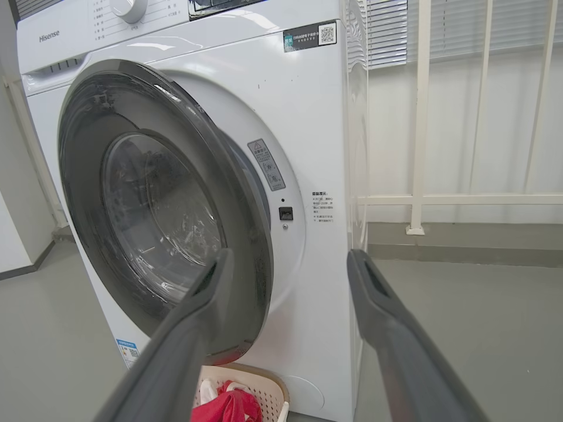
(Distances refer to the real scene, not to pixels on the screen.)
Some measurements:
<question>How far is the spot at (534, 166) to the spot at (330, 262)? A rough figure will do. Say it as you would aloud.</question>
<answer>one hundred ten centimetres</answer>
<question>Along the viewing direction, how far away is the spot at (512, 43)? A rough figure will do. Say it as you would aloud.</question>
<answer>one hundred five centimetres</answer>
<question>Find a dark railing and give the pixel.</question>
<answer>no dark railing in this image</answer>
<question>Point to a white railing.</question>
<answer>(421, 116)</answer>
